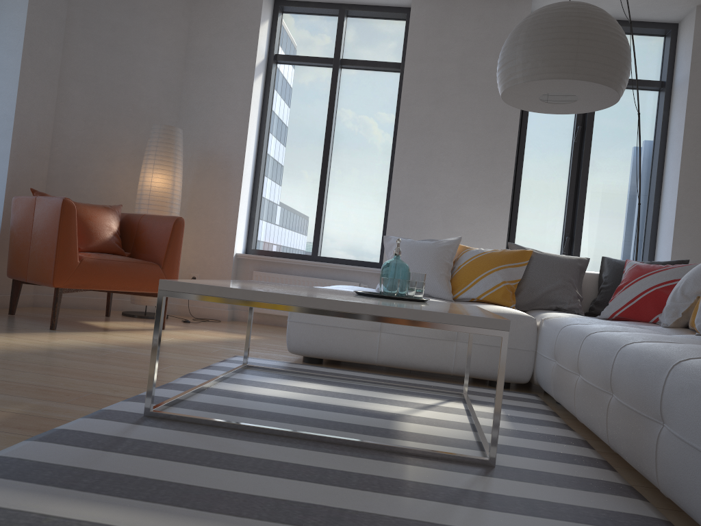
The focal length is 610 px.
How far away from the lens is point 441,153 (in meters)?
5.12

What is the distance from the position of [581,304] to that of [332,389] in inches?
82.3

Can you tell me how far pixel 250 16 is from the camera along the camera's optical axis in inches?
210

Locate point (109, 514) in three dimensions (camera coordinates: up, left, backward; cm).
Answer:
(-49, 47, -118)

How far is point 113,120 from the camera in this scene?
5.05 meters

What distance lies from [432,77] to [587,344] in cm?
341

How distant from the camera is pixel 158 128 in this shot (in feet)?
15.9

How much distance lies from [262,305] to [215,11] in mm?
4321

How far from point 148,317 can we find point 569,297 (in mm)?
3128

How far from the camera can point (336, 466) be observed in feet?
5.34

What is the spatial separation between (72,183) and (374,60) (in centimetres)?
288

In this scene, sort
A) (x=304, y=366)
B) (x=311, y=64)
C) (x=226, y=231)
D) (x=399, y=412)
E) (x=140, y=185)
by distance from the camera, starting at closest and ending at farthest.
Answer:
1. (x=399, y=412)
2. (x=304, y=366)
3. (x=140, y=185)
4. (x=226, y=231)
5. (x=311, y=64)

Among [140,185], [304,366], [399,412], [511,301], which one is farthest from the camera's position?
[140,185]

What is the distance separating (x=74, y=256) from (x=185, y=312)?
5.73 ft

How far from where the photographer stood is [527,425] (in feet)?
7.83

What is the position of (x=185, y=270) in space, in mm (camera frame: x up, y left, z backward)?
(-63, 1454, -5340)

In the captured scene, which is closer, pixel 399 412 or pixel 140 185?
pixel 399 412

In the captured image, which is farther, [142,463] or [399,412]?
[399,412]

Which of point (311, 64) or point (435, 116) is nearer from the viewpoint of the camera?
point (435, 116)

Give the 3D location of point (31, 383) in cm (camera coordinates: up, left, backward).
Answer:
(-44, 117, -223)

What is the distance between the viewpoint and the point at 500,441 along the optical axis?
209 centimetres

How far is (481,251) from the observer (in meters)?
3.99

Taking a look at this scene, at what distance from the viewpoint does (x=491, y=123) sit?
5076 mm
